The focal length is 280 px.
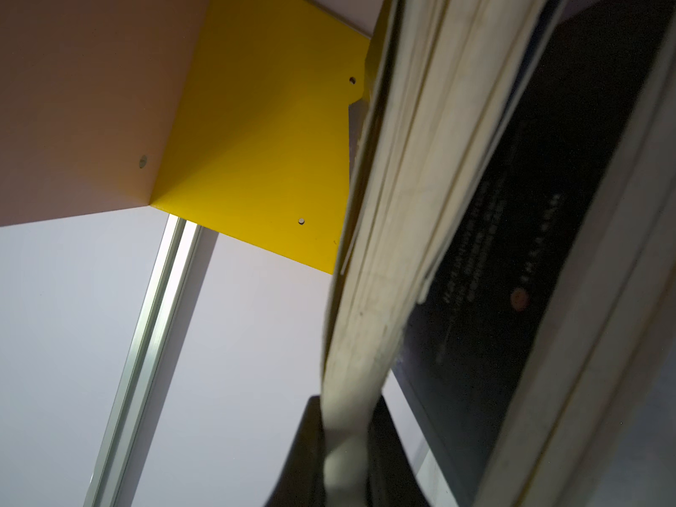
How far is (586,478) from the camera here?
80 mm

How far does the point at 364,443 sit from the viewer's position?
0.231 feet

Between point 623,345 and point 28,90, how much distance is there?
0.731 feet

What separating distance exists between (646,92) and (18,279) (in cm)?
49.3

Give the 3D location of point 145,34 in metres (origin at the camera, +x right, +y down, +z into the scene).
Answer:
(-0.115, -0.123, 0.170)

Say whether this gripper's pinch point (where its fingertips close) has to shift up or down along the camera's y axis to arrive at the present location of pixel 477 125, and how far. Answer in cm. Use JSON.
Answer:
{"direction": "up", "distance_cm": 7.3}

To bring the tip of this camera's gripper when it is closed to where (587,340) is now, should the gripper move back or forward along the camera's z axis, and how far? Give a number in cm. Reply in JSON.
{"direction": "back", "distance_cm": 2.2}

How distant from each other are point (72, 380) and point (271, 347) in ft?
0.75

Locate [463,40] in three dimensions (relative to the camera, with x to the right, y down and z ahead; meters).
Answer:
(0.024, -0.038, 0.052)

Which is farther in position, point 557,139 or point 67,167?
point 67,167

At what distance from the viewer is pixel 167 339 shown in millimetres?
344

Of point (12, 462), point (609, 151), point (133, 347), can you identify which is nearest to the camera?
point (609, 151)

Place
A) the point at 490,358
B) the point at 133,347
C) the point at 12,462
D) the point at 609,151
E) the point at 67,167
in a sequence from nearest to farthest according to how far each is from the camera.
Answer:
the point at 609,151, the point at 490,358, the point at 67,167, the point at 133,347, the point at 12,462

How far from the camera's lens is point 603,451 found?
7.9cm

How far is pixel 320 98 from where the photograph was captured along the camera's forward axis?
25.3cm

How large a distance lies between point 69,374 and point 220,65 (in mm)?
371

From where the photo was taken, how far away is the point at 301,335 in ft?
1.24

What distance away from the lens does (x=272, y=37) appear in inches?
9.32

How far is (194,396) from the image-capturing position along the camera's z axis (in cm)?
37.6

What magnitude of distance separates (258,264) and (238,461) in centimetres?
26.7

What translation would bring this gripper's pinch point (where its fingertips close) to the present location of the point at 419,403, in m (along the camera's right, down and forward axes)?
(0.034, 0.012, 0.027)

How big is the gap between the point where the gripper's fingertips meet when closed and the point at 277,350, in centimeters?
30.2

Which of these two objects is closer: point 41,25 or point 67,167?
point 41,25

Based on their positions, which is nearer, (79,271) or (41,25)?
(41,25)

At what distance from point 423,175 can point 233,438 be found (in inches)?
17.74

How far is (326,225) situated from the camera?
0.919ft

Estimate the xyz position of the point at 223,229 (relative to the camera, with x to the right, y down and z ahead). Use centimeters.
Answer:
(-10.7, -2.2, 26.9)
